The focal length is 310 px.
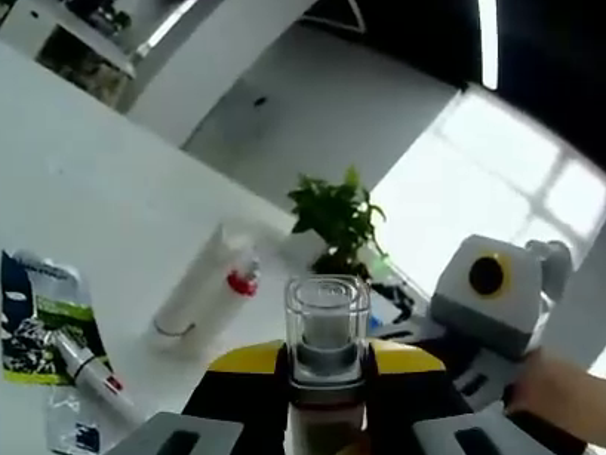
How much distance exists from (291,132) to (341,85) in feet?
2.32

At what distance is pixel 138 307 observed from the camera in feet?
1.17

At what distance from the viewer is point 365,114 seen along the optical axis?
2709mm

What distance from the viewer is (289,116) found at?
303.4 cm

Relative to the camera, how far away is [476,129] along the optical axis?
2248mm

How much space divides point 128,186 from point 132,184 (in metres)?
0.03

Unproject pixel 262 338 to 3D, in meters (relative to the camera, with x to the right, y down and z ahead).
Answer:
(-0.071, 0.195, 0.524)

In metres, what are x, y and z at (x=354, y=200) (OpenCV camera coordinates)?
(0.184, -0.094, 1.098)

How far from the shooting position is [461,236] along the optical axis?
214.1cm

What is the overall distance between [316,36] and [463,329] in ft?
12.60

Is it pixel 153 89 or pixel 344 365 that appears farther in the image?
pixel 153 89

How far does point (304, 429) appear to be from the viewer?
104mm

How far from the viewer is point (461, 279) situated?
0.577 ft

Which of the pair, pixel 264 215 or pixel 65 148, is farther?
pixel 264 215

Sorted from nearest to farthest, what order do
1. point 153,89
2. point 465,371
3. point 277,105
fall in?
point 465,371
point 153,89
point 277,105

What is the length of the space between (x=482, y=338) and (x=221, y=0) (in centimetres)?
289.7

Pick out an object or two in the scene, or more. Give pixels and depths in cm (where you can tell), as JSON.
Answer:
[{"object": "small bottle", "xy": [326, 341], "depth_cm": 9.7}, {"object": "small tube", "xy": [88, 365], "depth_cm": 20.1}, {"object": "potted plant", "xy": [338, 224], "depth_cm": 102.8}, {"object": "small packet", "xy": [79, 434]}]

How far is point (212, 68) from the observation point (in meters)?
2.51
